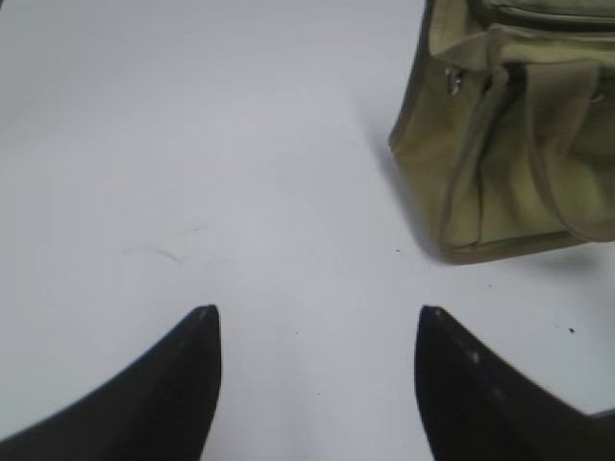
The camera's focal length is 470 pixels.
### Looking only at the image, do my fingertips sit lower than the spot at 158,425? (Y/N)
N

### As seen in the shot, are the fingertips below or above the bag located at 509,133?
below

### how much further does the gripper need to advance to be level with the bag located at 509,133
24.3 cm

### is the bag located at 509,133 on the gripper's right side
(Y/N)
Y

